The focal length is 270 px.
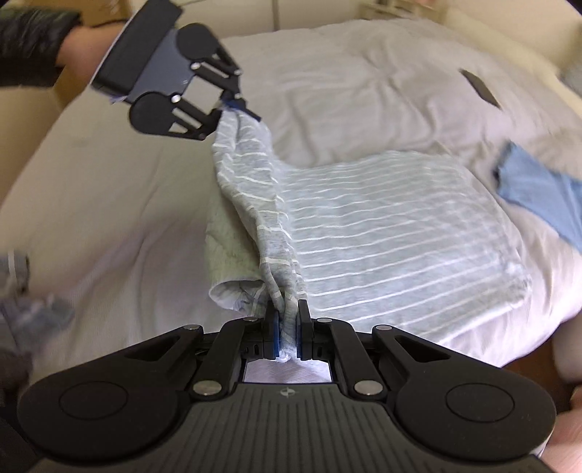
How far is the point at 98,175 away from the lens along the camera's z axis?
18.73 inches

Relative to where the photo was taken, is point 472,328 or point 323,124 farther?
point 323,124

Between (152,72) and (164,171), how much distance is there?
0.297 meters

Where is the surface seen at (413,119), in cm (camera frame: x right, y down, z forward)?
(28.6, -29.5, 52.2)

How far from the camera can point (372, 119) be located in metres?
0.520

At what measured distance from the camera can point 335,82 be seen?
24.89 inches

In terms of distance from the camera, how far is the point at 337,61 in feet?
2.367

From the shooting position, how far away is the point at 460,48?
62.3 cm

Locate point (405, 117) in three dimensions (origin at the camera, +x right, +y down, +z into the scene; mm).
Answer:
(268, -298, 525)

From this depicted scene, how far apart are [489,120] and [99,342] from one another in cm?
89.7

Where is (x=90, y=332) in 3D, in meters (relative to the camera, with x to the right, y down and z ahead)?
(-0.274, 0.116, 0.291)

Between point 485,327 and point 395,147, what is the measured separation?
1.184 feet

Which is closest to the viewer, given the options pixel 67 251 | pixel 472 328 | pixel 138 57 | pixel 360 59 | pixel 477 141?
pixel 138 57

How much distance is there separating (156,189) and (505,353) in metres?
0.610

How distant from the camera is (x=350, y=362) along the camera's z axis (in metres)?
0.068

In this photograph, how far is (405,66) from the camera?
62.4 centimetres

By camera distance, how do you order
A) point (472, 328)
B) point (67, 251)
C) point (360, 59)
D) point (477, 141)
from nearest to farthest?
point (472, 328) < point (67, 251) < point (477, 141) < point (360, 59)

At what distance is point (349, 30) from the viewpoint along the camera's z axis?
92.0cm

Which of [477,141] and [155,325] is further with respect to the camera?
[477,141]

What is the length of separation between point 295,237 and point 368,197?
13.2cm

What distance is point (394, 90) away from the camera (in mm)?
595

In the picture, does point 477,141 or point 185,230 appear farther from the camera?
point 477,141

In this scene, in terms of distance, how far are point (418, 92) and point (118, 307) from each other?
31.09 inches
